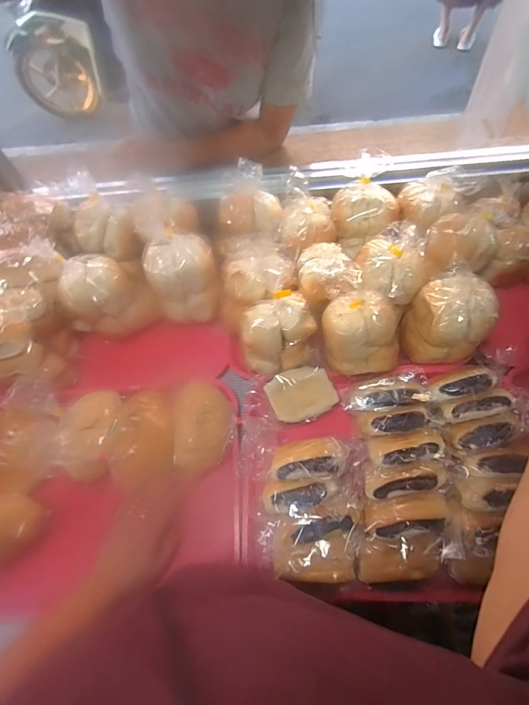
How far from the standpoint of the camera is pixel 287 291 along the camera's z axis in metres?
0.525

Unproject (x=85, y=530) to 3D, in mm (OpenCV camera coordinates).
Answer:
(-252, 251, 568)

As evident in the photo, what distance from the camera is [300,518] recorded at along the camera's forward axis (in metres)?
0.483

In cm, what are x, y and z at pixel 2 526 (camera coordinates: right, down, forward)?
(-35.3, 23.2, 54.4)

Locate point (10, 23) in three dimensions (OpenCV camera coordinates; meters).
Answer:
(-1.193, -1.557, 1.772)

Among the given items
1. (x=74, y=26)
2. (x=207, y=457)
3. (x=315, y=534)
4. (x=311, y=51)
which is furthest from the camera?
(x=74, y=26)

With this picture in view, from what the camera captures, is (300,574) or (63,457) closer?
(300,574)

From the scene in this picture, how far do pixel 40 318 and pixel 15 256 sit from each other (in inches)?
3.79

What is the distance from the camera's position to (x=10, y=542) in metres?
0.549

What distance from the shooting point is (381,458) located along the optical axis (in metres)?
0.509

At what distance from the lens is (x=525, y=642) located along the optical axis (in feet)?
0.625

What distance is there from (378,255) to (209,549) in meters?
0.470

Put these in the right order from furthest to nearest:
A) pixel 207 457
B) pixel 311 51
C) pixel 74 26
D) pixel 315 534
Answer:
pixel 74 26, pixel 311 51, pixel 207 457, pixel 315 534

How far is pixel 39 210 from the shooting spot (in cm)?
60.8

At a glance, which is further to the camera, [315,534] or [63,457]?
[63,457]

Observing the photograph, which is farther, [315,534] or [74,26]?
[74,26]

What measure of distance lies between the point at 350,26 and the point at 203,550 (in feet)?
7.167

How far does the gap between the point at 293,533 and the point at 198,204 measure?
0.535 meters

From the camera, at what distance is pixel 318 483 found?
498 millimetres

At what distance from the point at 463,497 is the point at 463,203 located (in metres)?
0.438

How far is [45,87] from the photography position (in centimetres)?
203.5

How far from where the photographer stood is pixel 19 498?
1.813ft

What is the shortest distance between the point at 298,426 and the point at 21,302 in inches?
17.37
